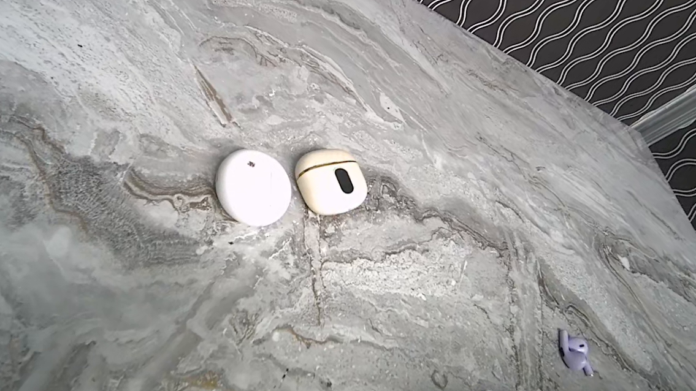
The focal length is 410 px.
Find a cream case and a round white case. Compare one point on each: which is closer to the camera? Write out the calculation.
Cream case: at (331, 181), depth ≈ 28.5 cm
Round white case: at (253, 187), depth ≈ 25.4 cm
Depths: 25.4 < 28.5
Answer: round white case
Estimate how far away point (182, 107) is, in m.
0.281
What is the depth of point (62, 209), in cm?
21.3
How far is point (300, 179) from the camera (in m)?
0.287
